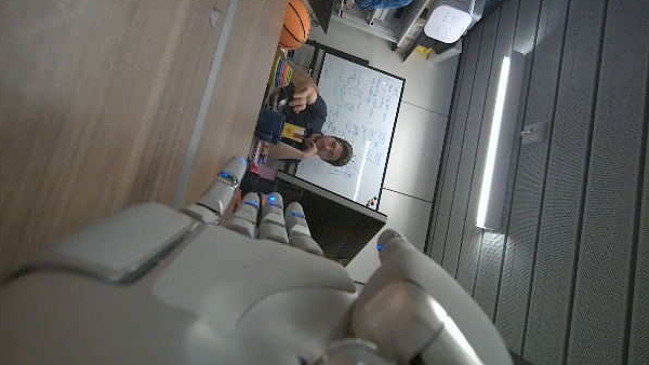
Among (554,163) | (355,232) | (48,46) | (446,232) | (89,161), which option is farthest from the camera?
(446,232)

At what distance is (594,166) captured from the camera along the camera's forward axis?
3.860ft

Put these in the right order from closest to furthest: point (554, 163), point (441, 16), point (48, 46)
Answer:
point (48, 46) < point (554, 163) < point (441, 16)

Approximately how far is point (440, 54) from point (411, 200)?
124.7 centimetres

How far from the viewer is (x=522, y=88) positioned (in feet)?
5.37

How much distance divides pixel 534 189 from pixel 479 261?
55.9 cm

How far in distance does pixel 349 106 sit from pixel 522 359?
184.4cm

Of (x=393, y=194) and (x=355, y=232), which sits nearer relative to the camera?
(x=355, y=232)

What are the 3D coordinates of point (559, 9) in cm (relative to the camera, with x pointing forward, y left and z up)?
(147.9, -144.9, 98.8)

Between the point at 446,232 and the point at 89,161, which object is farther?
the point at 446,232

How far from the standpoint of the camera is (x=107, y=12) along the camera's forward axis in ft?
0.39

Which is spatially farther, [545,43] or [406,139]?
[406,139]

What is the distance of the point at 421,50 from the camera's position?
7.426ft

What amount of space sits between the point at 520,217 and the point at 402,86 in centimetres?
123.0

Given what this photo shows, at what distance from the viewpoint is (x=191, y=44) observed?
0.20m

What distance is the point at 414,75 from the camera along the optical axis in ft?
7.55

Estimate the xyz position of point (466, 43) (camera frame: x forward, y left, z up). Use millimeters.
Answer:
(2292, -1358, 1225)

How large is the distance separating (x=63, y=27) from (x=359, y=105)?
2016mm

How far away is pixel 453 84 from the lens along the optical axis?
7.691ft

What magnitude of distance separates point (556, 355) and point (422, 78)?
207.0 centimetres

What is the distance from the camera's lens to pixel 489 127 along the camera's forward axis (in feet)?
6.01

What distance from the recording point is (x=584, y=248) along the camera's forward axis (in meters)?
1.14

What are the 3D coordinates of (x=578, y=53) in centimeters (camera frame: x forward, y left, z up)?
(135.6, -143.5, 67.5)
